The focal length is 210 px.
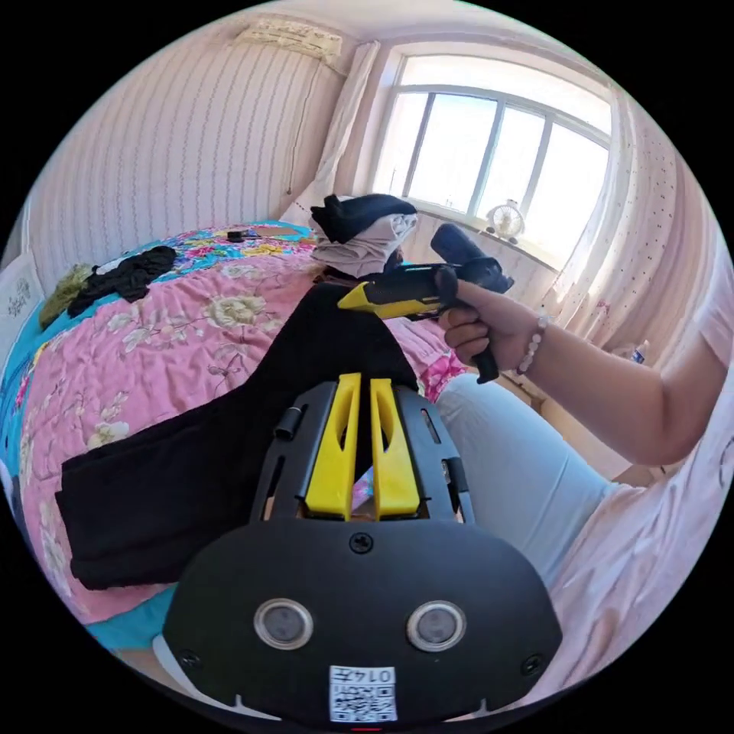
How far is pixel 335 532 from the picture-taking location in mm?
48

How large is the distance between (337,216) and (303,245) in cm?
71.8

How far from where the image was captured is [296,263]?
804mm

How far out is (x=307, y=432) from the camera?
0.273 ft

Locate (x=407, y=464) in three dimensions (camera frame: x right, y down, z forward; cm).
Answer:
(1.3, 3.2, 7.4)

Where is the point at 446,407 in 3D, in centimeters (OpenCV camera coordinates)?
(16.4, 6.9, 44.5)

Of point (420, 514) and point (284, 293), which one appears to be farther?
point (284, 293)

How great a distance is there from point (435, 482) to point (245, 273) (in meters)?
0.853

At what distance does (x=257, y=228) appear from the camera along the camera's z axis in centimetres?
132.2

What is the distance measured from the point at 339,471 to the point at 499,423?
0.359 m

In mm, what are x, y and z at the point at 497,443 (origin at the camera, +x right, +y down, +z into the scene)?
(214, 115, 318)

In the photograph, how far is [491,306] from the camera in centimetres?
17.6

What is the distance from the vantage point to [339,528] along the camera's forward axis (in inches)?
1.93

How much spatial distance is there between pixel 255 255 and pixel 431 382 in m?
0.963

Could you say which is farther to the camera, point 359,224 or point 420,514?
point 359,224

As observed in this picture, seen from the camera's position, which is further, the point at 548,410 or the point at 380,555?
the point at 548,410

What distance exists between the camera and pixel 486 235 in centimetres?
124.7

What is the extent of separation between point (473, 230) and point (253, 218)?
1.948 m

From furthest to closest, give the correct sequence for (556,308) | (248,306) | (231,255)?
1. (556,308)
2. (231,255)
3. (248,306)

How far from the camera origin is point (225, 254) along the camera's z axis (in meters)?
0.800

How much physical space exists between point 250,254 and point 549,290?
187.1cm

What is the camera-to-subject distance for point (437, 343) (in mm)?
596

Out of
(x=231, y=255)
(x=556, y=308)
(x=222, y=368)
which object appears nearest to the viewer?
(x=222, y=368)
